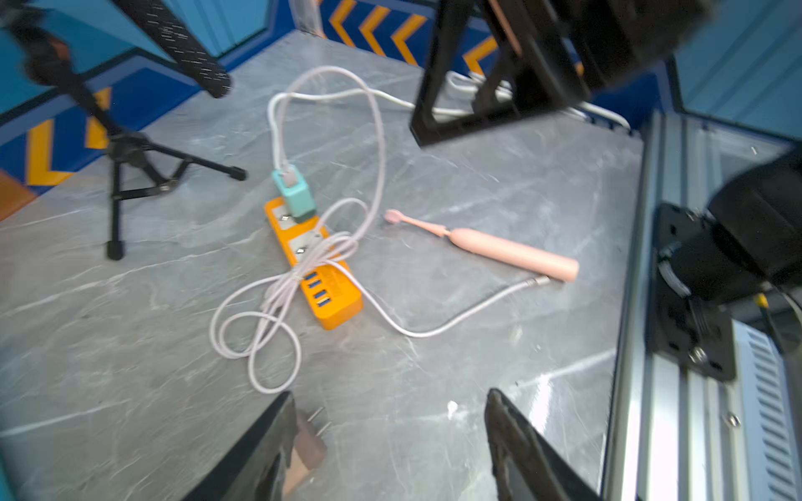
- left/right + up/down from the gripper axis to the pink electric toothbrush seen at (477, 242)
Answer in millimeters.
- 97 millimeters right, 54 millimeters down
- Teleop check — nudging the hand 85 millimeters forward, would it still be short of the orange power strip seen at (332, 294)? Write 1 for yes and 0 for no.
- 1
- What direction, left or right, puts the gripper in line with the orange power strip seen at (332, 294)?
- left
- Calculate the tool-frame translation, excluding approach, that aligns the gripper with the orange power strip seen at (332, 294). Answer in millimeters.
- 58 millimeters left, 77 millimeters down
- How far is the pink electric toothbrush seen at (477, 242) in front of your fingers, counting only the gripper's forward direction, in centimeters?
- 22.4 centimeters
